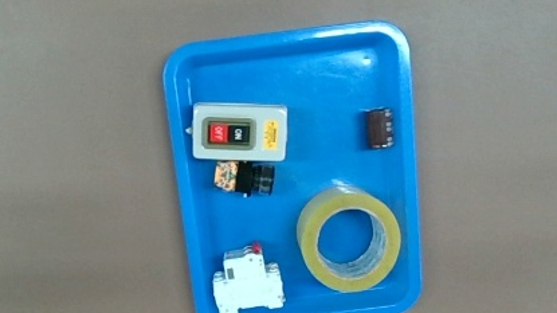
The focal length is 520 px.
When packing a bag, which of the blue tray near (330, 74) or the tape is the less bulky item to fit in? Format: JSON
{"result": "the tape"}
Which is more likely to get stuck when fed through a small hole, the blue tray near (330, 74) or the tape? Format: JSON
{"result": "the blue tray"}
